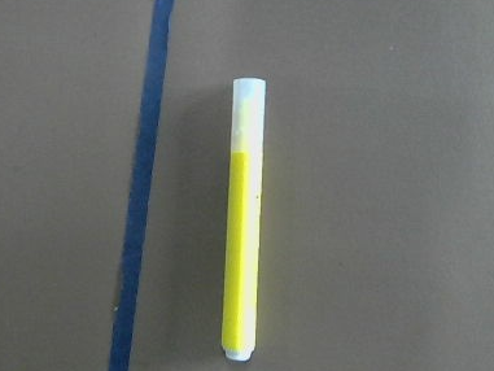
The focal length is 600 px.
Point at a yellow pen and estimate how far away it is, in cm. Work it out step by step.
Position in the image: (249, 88)
Endpoints: (237, 360), (248, 78)
Span in the image = sqrt((248 - 237)^2 + (360 - 78)^2) = 282 px
Physical span ≈ 13.3 cm
Depth = focal length * physical span / span in the image = 600 * 13.3 / 282 = 28.3 cm
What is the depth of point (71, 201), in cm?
29.6
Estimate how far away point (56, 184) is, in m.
0.297
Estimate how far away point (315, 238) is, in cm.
29.5
